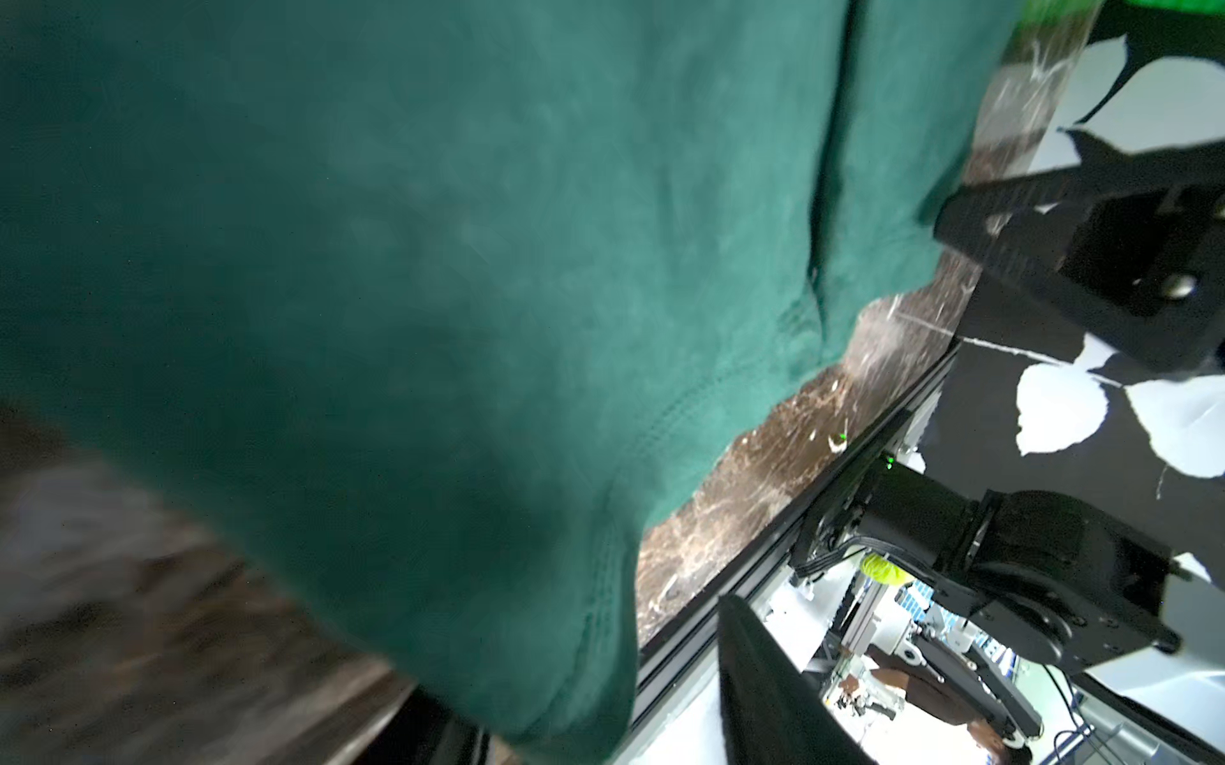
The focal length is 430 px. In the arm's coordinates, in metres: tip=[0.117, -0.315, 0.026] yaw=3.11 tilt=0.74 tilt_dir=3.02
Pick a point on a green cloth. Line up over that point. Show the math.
Green cloth: pixel (466, 189)
Going straight down, the gripper lands at: (563, 568)
Offset right in the picture: about -0.014 m
Offset up in the picture: about 0.084 m
Picture right, in the arm's axes = (cos(yaw), sin(yaw)) = (cos(3.11), sin(3.11)) = (-1.000, 0.032)
Picture up, in the arm's axes = (-sin(yaw), cos(yaw)) = (-0.032, -1.000)
Move = offset right * picture right + offset up * picture up = -0.014 * (-1.000, 0.032) + 0.084 * (-0.032, -1.000) = (0.011, -0.084) m
Goal = tip + move = (0.117, -0.315) + (0.011, -0.084) = (0.128, -0.399) m
Distance to move = sqrt(0.011^2 + (-0.084)^2) = 0.085 m
Already lined up (within 0.02 m)? 0.085 >= 0.02, so no
